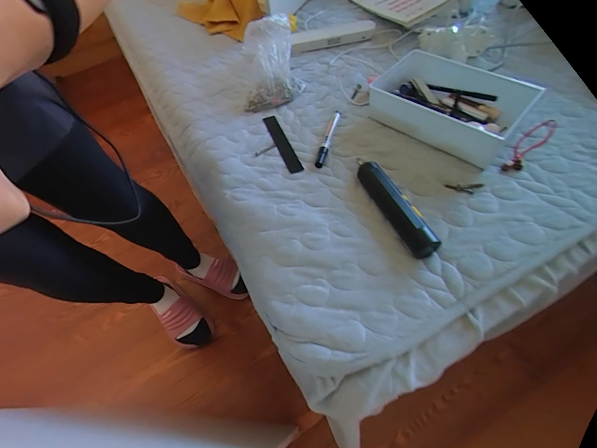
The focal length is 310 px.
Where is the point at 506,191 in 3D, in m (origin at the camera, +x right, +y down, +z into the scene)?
(0.297, -0.046, 0.436)

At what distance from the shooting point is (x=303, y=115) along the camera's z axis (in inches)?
22.32

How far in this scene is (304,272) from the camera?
391 mm

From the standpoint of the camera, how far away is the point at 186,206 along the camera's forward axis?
0.990m

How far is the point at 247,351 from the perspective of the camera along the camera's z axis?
31.20 inches

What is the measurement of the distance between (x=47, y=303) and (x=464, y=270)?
1069 millimetres

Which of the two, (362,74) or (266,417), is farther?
(266,417)

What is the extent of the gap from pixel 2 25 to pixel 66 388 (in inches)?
34.45

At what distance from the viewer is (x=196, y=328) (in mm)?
783

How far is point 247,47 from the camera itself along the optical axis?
24.48 inches

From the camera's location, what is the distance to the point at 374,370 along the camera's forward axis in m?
0.327

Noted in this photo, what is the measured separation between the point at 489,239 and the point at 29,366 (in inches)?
42.62

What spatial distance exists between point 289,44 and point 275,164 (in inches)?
10.37

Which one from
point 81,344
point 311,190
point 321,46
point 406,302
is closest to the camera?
point 406,302

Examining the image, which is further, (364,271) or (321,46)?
(321,46)

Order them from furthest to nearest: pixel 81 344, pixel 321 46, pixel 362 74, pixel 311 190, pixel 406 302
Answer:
pixel 81 344 > pixel 321 46 > pixel 362 74 > pixel 311 190 > pixel 406 302

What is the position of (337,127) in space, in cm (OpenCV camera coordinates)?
(7.0, -17.3, 54.7)

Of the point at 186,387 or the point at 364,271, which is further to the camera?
the point at 186,387

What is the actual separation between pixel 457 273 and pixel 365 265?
0.110m

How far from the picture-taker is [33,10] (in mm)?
191

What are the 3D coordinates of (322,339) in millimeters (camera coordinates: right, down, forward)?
(27, 131, 344)

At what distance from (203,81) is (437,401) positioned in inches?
34.63

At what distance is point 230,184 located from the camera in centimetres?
47.9
